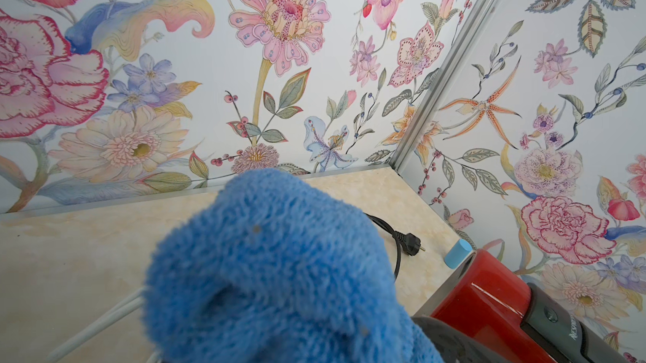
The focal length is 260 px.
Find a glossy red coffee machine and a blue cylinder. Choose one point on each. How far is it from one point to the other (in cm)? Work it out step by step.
Glossy red coffee machine: pixel (485, 302), depth ≈ 23.9 cm
Blue cylinder: pixel (452, 258), depth ≈ 53.2 cm
Gap across the image ≈ 10.6 cm
Depth gap = 53.2 − 23.9 = 29.3 cm
Distance = √(gap across the image² + depth gap²) = √(10.6² + 29.3²) = 31.2 cm
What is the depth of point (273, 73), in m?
0.41
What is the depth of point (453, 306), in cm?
25.2
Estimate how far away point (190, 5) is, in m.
0.30
